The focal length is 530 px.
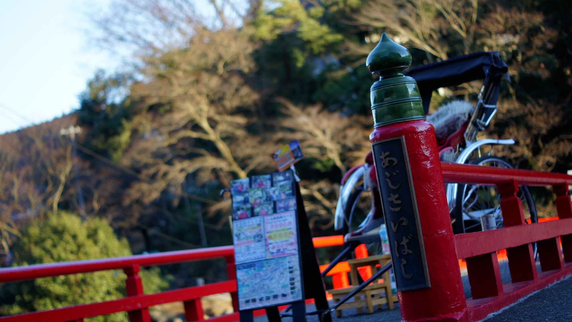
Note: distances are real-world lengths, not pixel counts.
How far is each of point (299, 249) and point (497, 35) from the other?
1691cm

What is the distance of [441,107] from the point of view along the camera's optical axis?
19.4 feet

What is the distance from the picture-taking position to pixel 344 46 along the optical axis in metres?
23.1

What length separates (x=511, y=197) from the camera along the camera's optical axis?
147 inches

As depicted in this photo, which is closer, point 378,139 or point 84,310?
point 378,139

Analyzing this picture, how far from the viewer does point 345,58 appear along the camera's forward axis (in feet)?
79.1

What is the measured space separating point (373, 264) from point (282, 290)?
1.32 m

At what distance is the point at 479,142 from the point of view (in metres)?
5.07

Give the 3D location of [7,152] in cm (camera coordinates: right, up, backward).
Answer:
(-1495, 46, -2859)

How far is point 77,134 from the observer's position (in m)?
31.7

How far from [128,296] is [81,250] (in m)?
13.3

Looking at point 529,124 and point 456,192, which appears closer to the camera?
point 456,192

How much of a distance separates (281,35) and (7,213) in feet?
52.5

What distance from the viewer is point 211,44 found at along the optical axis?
2512cm

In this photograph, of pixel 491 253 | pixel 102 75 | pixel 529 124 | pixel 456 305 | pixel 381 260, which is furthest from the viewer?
pixel 102 75

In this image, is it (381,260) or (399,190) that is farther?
(381,260)

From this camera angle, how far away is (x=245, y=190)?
414cm

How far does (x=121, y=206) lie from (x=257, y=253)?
27.1m

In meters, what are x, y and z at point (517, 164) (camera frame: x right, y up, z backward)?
(7.57, -0.10, -17.39)

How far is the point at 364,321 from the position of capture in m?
4.09

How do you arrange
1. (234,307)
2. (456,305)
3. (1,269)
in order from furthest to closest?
1. (234,307)
2. (1,269)
3. (456,305)

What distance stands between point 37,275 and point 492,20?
17.7 metres

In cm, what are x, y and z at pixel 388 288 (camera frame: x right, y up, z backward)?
(89, -111, -462)
